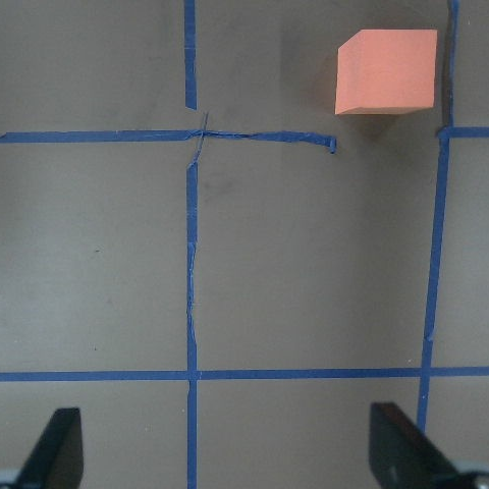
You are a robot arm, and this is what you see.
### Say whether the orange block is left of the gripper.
no

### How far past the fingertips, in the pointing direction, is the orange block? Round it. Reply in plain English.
Around 23 cm forward.

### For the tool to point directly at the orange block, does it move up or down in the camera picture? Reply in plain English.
Up.

